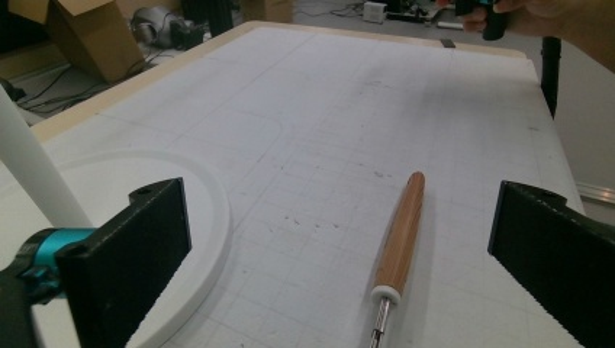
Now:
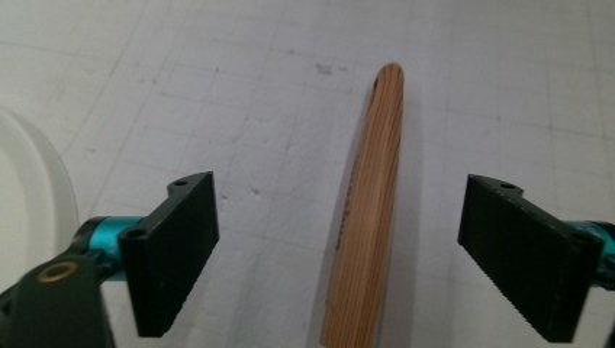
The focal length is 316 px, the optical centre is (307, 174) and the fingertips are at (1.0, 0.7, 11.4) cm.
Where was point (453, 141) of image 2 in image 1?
[454, 218]
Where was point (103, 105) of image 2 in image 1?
[253, 174]
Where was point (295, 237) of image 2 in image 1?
[358, 249]
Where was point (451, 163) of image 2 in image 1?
[453, 228]
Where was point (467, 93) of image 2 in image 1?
[464, 195]
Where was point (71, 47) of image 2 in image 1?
[238, 146]
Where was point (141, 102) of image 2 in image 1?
[274, 175]
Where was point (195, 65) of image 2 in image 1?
[305, 163]
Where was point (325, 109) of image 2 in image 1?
[378, 193]
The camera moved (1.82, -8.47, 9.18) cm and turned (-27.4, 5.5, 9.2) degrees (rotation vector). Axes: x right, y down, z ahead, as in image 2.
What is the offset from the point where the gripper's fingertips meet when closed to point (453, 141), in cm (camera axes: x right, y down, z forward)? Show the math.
Match in image 1: (454, 218)
Lens distortion: small
Corrected for the turn = (454, 218) rotated by (27.4, -5.5, -9.2) degrees = (419, 41)
Parallax in y = 41 - 141 = -100 px
Pixels from centre = 41 - 174 = -133 px
Depth = (focal length · move down - pixels from centre · move ahead) / parallax = (316 · (-8.47) - (-133) · 9.18) / (-100) = (-2676.52 - (-1220.94)) / (-100) = -1455.58 / (-100) = 14.6 cm
Right of the camera = (x - centre x) · depth / focal length = (453 - 307) · 14.6 / 316 = 6.7 cm
Down from the camera = (y - centre y) · depth / focal length = (141 - 174) · 14.6 / 316 = -1.5 cm
From the fingertips = (right, down, depth) - fingertips = (6.7, -1.5, 14.6) - (1.0, 0.7, 11.4) = (5.7, -2.2, 3.2) cm
Between the fingers? no
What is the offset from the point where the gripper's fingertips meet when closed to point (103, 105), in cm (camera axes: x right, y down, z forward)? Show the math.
Match in image 1: (253, 174)
Lens distortion: small
Corrected for the turn = (253, 174) rotated by (27.4, -5.5, -9.2) degrees = (200, 22)
Parallax in x = 200 - 103 = 97 px
Pixels from centre = 200 - 307 = -107 px
Depth = (focal length · move right - pixels from centre · move ahead) / parallax = (316 · 1.82 - (-107) · 9.18) / 97 = (575.12 - (-982.26)) / 97 = 1557.38 / 97 = 16.1 cm
Right of the camera = (x - centre x) · depth / focal length = (103 - 307) · 16.1 / 316 = -10.4 cm
Down from the camera = (y - centre y) · depth / focal length = (105 - 174) · 16.1 / 316 = -3.5 cm
From the fingertips = (right, down, depth) - fingertips = (-10.4, -3.5, 16.1) - (1.0, 0.7, 11.4) = (-11.4, -4.2, 4.7) cm
Between the fingers? no
